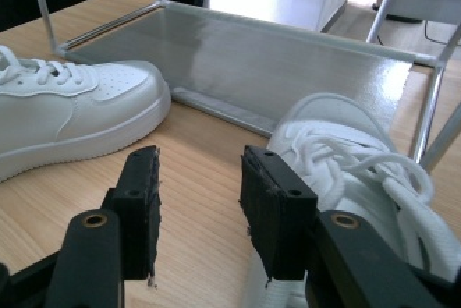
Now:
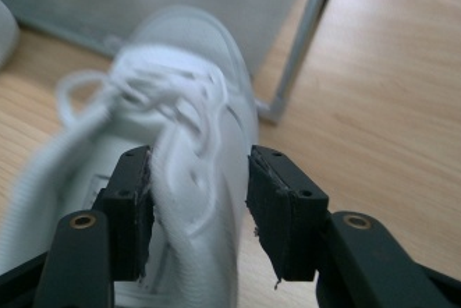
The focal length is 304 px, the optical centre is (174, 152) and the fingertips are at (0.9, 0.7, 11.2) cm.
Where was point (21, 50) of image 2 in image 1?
[169, 117]
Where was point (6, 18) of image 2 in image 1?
[167, 92]
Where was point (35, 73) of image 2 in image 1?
[182, 135]
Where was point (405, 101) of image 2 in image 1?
out of view
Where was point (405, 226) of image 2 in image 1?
out of view
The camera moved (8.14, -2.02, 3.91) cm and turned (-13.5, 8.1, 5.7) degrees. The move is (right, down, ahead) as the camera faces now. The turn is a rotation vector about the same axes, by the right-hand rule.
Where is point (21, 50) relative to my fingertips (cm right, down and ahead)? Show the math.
Same point in image 1: (169, 117)
Lens distortion: small
Corrected for the turn = (169, 117) rotated by (13.5, -8.1, -5.7) degrees = (116, 43)
Shift in x = 116 - 21 = 95 px
Pixels from centre = 116 - 174 = -58 px
Depth = (focal length · move right - pixels from centre · move ahead) / shift = (304 · 8.14 - (-58) · 3.91) / 95 = (2474.56 - (-226.78)) / 95 = 2701.34 / 95 = 28.4 cm
Right of the camera ≈ -14.5 cm
Down from the camera ≈ -9.6 cm
Offset = (right, down, depth) - fingertips = (-14.5, -9.6, 28.4) - (0.9, 0.7, 11.2) = (-15.4, -10.3, 17.2) cm
Between the fingers? no
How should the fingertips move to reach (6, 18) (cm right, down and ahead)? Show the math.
Same point in image 1: (167, 92)
Lens distortion: small
Corrected for the turn = (167, 92) rotated by (13.5, -8.1, -5.7) degrees = (111, 14)
Shift in x = 111 - 6 = 105 px
Pixels from centre = 111 - 174 = -63 px
Depth = (focal length · move right - pixels from centre · move ahead) / shift = (304 · 8.14 - (-63) · 3.91) / 105 = (2474.56 - (-246.33)) / 105 = 2720.89 / 105 = 25.9 cm
Right of the camera ≈ -14.5 cm
Down from the camera ≈ -11.6 cm
Offset = (right, down, depth) - fingertips = (-14.5, -11.6, 25.9) - (0.9, 0.7, 11.2) = (-15.4, -12.3, 14.7) cm
Between the fingers? no
